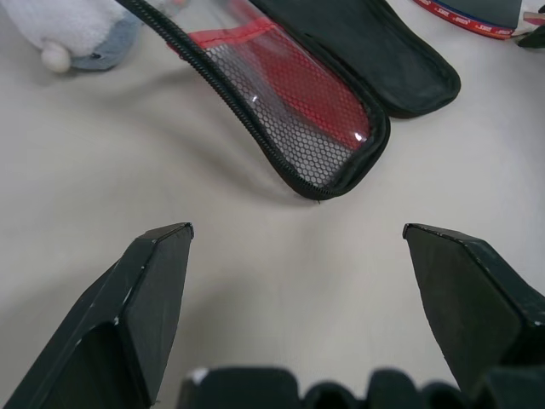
Question: Guess how far the spot at pixel [171, 298] is from the lens. I need it in centimeters. Use a full sentence.
Answer: The distance from the camera to the spot at pixel [171, 298] is 8 centimetres.

Question: Nearer to camera: the spot at pixel [235, 50], or the spot at pixel [137, 286]? Use a full sentence.
Answer: Depth-wise, of the spot at pixel [235, 50] and the spot at pixel [137, 286], the nearer is the spot at pixel [137, 286].

Question: Camera distance of the spot at pixel [141, 302]? I need it in centimeters. Use a full sentence.
Answer: From the look of it, the spot at pixel [141, 302] is 6 centimetres from the camera.

Question: Hey, which is nearer the camera, the spot at pixel [160, 244] or the spot at pixel [359, 139]? Use a full sentence.
Answer: When the spot at pixel [160, 244] and the spot at pixel [359, 139] are compared by distance to the camera, the closer is the spot at pixel [160, 244].

Question: Depth reading at the spot at pixel [313, 114]? I need it in centimeters. Use a full sentence.
Answer: The estimated depth of the spot at pixel [313, 114] from the camera is 21 centimetres.

Question: Estimate, in the real 3D scene, the distance from the spot at pixel [160, 244] to the spot at pixel [235, 50]. I need it in centimeters. Use a full sentence.
Answer: Going straight from the spot at pixel [160, 244] to the spot at pixel [235, 50] covers 15 centimetres.

